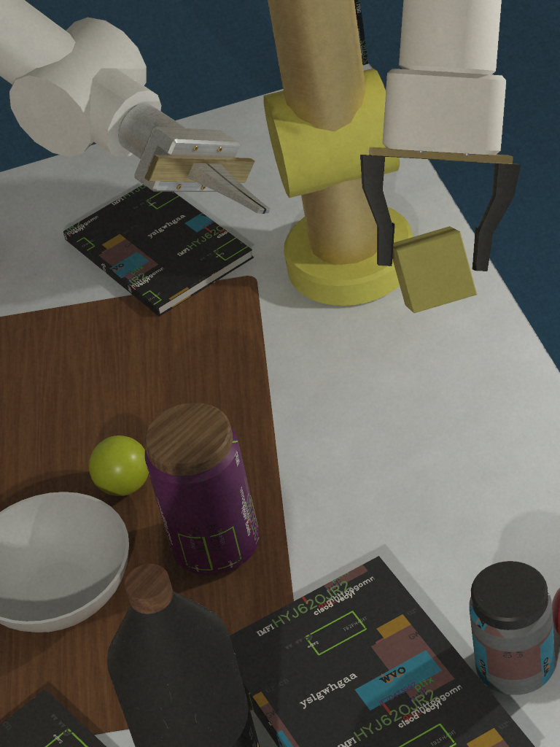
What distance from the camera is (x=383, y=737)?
1.394 metres

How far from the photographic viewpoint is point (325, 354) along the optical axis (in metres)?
1.756

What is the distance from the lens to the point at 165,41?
12.379 feet

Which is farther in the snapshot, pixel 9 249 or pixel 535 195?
pixel 535 195

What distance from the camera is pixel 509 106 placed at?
3.432 m

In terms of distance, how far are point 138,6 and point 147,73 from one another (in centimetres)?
26.8

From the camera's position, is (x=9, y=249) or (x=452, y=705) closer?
(x=452, y=705)

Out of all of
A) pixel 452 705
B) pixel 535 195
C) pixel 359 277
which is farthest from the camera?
pixel 535 195

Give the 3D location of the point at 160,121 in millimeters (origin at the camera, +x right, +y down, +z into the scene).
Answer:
(-100, -211, 1469)

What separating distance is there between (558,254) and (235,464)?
1.712m

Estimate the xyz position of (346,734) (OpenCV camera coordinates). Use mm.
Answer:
(53, 288, 1401)

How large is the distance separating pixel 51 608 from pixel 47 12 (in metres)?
2.589

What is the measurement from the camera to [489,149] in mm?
1280

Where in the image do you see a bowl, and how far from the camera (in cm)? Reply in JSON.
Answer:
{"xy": [58, 560], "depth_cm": 160.5}

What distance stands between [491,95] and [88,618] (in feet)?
1.971

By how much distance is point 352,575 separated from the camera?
1516mm

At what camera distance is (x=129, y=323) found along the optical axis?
1831 millimetres

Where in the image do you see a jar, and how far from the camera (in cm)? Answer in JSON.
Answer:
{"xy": [201, 488], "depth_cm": 148.5}

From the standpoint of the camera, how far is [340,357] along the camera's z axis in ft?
5.739
